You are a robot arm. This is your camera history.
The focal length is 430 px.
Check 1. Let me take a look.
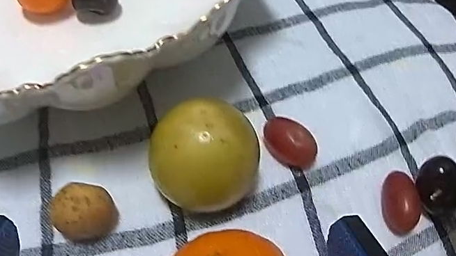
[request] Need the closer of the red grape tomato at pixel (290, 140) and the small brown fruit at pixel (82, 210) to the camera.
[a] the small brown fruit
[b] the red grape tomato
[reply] a
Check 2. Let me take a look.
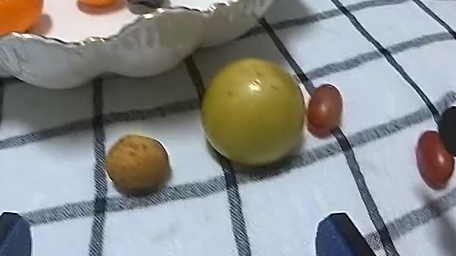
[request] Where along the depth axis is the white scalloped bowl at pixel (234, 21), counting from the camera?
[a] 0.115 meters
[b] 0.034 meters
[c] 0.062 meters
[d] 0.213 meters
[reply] d
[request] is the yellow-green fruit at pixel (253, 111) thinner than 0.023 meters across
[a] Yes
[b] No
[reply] b
